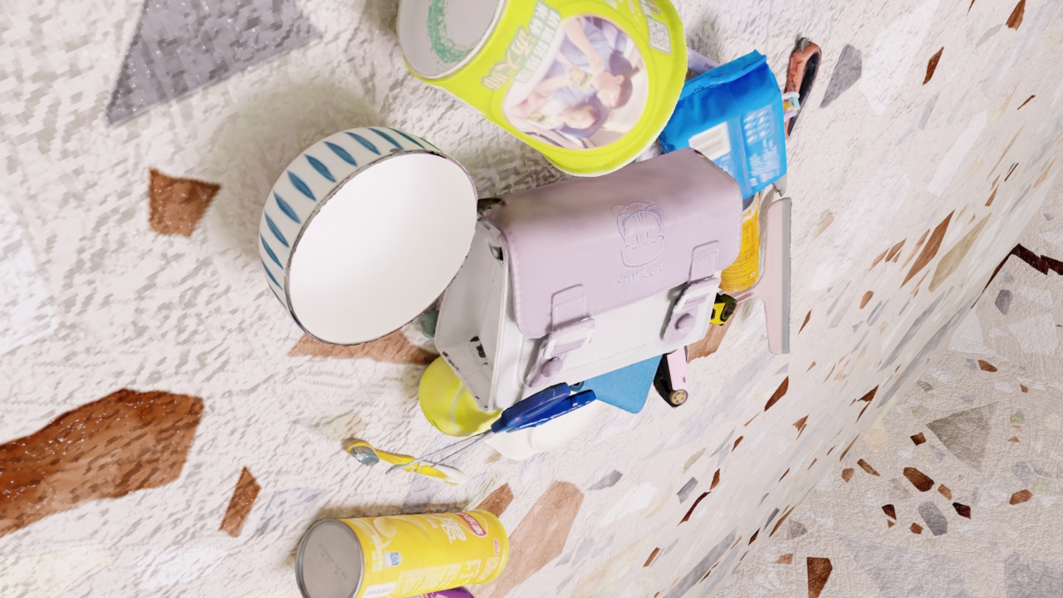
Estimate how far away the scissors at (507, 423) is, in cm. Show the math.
Edge pixels: (388, 472), (576, 393)
Actual size parallel to the image plane ≈ 14.4 cm
Apparent size = sqrt((576 - 388)^2 + (472 - 393)^2) = 204 px
Focal length ≈ 760 px
Distance from the camera = focal length * actual size / apparent size = 760 * 14.4 / 204 = 53.6 cm
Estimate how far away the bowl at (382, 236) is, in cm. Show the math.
Edge pixels: (259, 229), (475, 229)
Actual size parallel to the image plane ≈ 11.4 cm
Apparent size = 475 - 259 = 216 px
Distance from the camera = focal length * actual size / apparent size = 760 * 11.4 / 216 = 40.1 cm
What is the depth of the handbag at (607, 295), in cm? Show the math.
Edge pixels: (436, 324), (742, 219)
Actual size parallel to the image plane ≈ 22.4 cm
Apparent size = sqrt((742 - 436)^2 + (324 - 219)^2) = 324 px
Distance from the camera = focal length * actual size / apparent size = 760 * 22.4 / 324 = 52.5 cm
